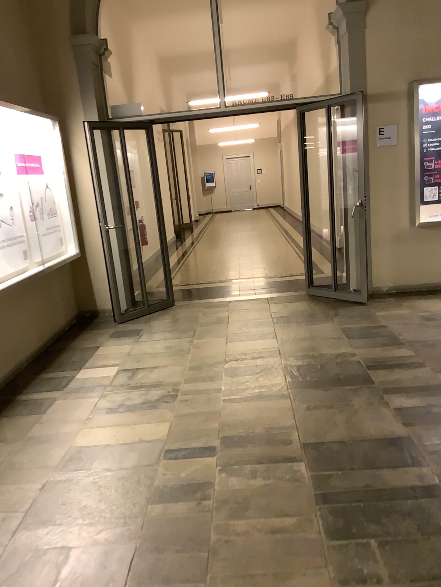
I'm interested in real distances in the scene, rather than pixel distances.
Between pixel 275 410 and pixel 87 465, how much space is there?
3.80ft

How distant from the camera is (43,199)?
15.5 ft

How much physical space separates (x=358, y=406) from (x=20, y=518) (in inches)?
76.8

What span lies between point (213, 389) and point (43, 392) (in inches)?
51.1

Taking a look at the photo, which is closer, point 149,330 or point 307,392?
point 307,392

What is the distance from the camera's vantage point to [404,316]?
4582 millimetres

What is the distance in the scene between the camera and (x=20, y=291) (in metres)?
4.18

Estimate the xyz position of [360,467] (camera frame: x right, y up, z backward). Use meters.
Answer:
(0.69, -0.88, -2.39)

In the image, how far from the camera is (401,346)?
388 centimetres

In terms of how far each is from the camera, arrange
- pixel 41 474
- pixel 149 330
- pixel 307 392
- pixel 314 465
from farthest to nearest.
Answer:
pixel 149 330 → pixel 307 392 → pixel 41 474 → pixel 314 465

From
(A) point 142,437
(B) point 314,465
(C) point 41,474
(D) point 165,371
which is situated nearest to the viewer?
(B) point 314,465

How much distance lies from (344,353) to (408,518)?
6.25 ft

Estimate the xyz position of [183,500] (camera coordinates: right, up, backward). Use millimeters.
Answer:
(-167, -996, -2283)

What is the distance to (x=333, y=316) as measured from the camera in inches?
189

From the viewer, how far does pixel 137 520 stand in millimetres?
2178

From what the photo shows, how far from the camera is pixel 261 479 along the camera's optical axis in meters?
2.38

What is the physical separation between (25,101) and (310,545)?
4.50 meters

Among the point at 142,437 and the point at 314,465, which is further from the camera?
the point at 142,437

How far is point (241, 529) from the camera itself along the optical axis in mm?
2047

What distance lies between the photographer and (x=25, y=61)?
478cm

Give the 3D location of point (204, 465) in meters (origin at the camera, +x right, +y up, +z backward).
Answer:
(-0.08, -0.93, -2.55)

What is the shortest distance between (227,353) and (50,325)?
1.87m

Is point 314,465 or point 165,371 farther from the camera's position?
point 165,371
